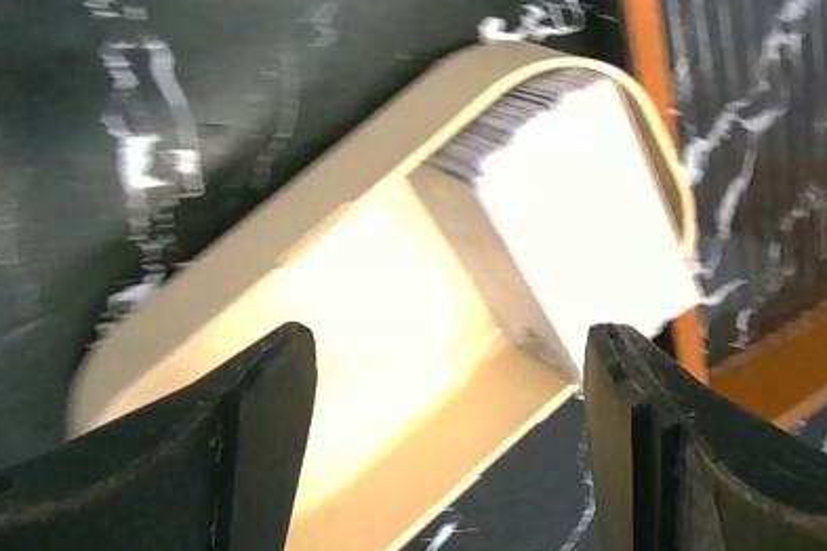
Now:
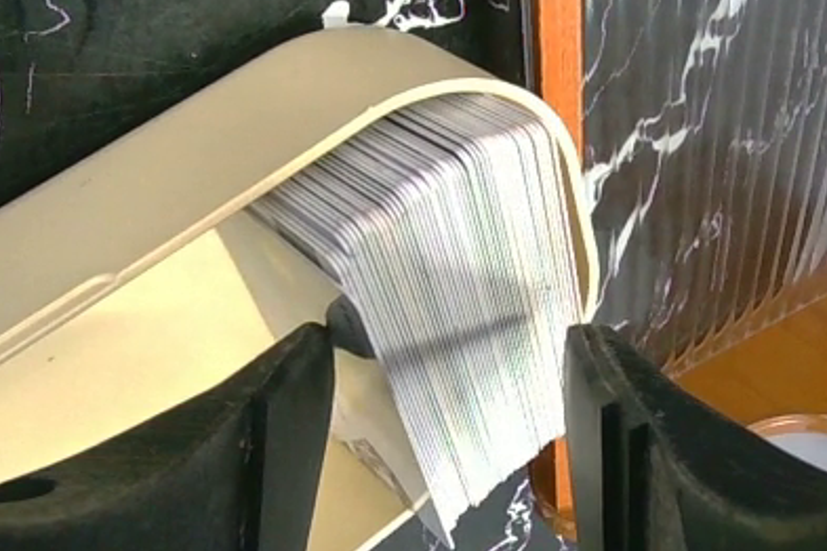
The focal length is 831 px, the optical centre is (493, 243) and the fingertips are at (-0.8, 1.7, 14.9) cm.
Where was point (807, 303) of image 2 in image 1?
out of view
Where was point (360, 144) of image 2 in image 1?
[493, 111]
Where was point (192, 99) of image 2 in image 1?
[404, 88]
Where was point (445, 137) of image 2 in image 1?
[543, 97]
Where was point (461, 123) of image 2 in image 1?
[554, 86]
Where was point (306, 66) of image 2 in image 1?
[466, 59]
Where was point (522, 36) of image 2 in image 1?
[624, 39]
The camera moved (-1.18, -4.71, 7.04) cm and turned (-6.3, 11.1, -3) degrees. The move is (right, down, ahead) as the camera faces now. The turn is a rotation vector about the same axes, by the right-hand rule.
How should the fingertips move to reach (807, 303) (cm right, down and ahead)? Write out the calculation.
Match in image 1: out of view, so can't triangulate
Depth by eye ≈ 35.1 cm
Right of the camera = (x − centre x) × depth ÷ focal length = (807 − 493) × 35.1 ÷ 831 = 13.3 cm
Down from the camera = (y − centre y) × depth ÷ focal length = (303 − 243) × 35.1 ÷ 831 = 2.5 cm
From the fingertips = (right, down, depth) − fingertips = (13.3, 2.5, 35.1) − (-0.8, 1.7, 14.9) = (14.1, 0.8, 20.2) cm
Between the fingers? no
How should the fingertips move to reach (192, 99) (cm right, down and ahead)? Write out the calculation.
Match in image 1: (404, 88)
Lens distortion: small
Corrected for the turn = (404, 88) rotated by (6.3, -11.1, 3) degrees = (242, -27)
Shift in y = -27 − 99 = -126 px
Pixels from centre = -27 − 243 = -270 px
Depth = (focal length × move down − pixels from centre × move ahead) ÷ shift = (831 × (-4.71) − (-270) × 7.04) ÷ (-126) = (-3914.01 − (-1900.8)) ÷ (-126) = -2013.21 ÷ (-126) = 16.0 cm
Right of the camera = (x − centre x) × depth ÷ focal length = (192 − 493) × 16.0 ÷ 831 = -5.8 cm
Down from the camera = (y − centre y) × depth ÷ focal length = (99 − 243) × 16.0 ÷ 831 = -2.8 cm
From the fingertips = (right, down, depth) − fingertips = (-5.8, -2.8, 16.0) − (-0.8, 1.7, 14.9) = (-5.0, -4.5, 1.1) cm
Between the fingers? no
